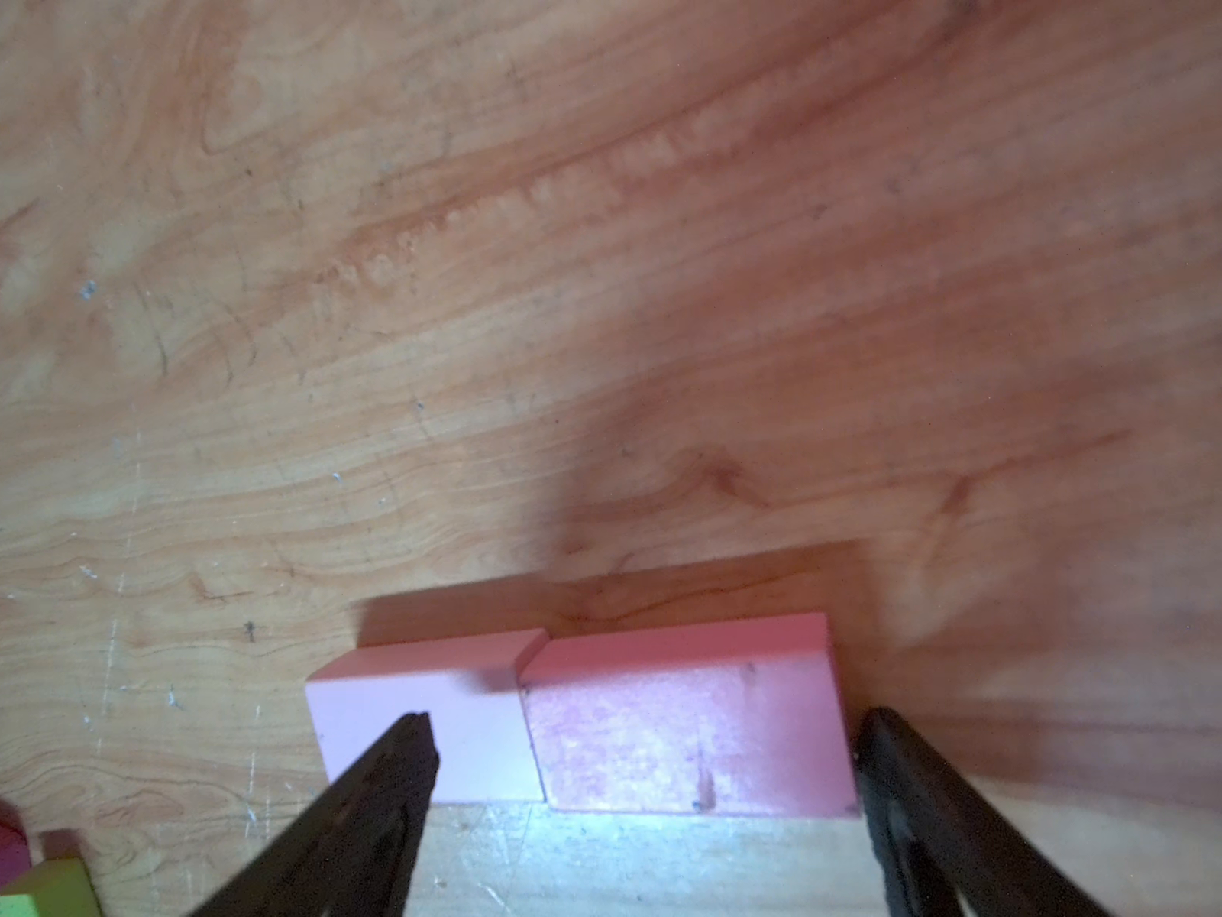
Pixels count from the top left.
the light pink block at <691, 717> z distance from camera - 9.0 cm
the light pink block at <691, 717> major axis length - 5.8 cm
